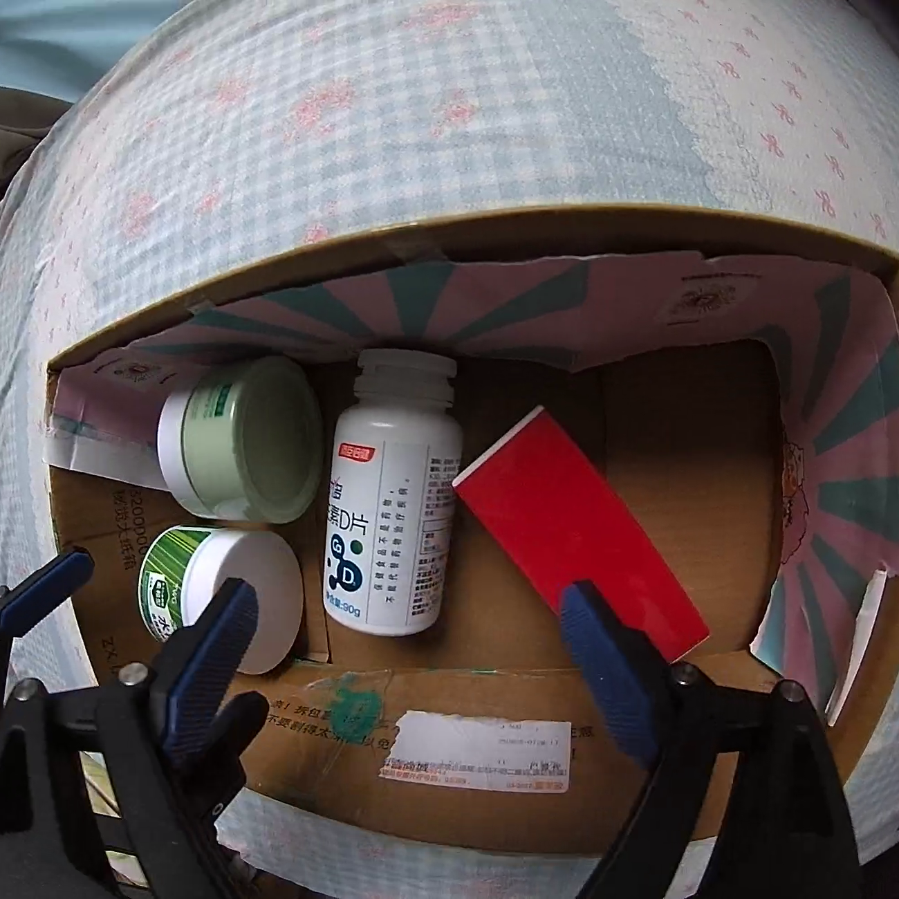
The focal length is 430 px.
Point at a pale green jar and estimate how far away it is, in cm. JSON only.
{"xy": [245, 442], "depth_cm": 14.8}
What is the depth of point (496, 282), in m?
0.094
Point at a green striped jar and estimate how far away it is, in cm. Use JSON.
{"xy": [271, 587], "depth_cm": 18.6}
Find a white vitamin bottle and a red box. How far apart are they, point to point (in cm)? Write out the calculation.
White vitamin bottle: at (397, 511), depth ≈ 14.4 cm
Red box: at (570, 518), depth ≈ 12.8 cm
Gap across the image ≈ 5.5 cm
Depth gap = 14.4 - 12.8 = 1.6 cm
Distance = sqrt(gap across the image^2 + depth gap^2) = sqrt(5.5^2 + 1.6^2) = 5.7 cm
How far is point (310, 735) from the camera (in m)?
0.145
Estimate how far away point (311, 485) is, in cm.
18.6
